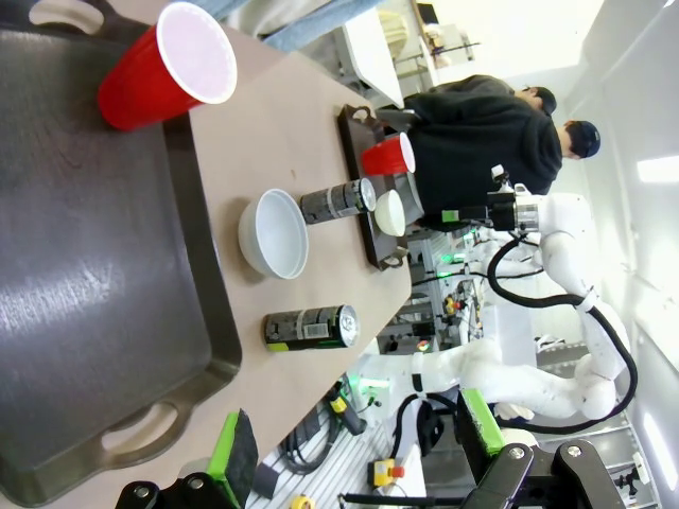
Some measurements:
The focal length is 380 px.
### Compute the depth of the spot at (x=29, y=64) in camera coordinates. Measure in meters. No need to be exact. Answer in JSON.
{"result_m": 0.22}

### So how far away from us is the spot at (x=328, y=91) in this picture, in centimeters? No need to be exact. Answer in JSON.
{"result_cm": 79}

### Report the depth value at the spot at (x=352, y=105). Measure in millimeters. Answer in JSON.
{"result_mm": 908}

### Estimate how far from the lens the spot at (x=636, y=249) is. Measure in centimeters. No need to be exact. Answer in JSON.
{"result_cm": 313}

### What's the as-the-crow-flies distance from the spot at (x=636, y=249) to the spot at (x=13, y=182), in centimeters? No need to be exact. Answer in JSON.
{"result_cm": 449}

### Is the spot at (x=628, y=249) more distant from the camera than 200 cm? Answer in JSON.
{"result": true}

